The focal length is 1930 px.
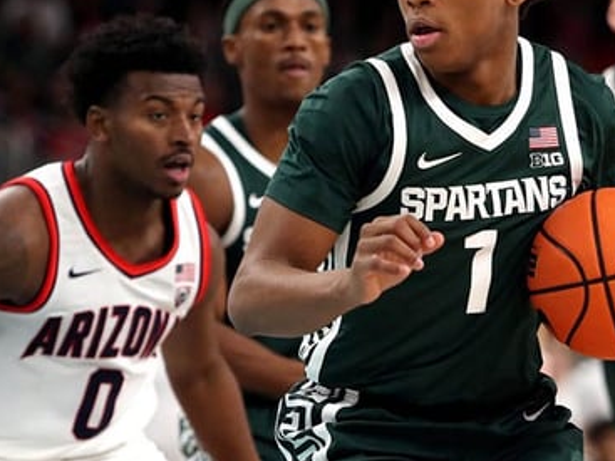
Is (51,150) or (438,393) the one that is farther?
(51,150)

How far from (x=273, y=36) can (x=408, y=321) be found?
2231 millimetres

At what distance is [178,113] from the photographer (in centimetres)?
565

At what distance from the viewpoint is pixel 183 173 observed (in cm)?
562

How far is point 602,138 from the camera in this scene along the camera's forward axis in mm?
4853

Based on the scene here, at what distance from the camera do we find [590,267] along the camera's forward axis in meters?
4.62

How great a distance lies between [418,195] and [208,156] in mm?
1933

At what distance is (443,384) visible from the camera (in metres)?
4.71

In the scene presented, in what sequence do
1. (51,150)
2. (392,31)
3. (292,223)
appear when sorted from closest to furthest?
(292,223) → (51,150) → (392,31)

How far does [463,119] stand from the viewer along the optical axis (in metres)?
4.68

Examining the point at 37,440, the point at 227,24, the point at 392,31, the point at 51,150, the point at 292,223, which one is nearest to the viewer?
the point at 292,223

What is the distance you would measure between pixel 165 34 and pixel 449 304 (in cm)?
152

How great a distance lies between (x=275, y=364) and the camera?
6.33 metres

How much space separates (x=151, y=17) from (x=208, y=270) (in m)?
0.82

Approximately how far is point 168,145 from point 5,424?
36.3 inches

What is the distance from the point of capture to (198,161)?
6.43 metres

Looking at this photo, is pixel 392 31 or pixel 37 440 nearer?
pixel 37 440

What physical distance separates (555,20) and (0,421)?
14.2 meters

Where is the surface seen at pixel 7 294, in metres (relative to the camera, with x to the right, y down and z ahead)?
(-0.83, 0.18, 5.38)

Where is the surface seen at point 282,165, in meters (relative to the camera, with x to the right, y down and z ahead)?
(-0.06, -0.16, 4.65)

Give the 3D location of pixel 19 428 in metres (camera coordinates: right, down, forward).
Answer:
(-0.82, 0.56, 5.56)

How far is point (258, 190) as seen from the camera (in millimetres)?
6356

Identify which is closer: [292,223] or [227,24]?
[292,223]
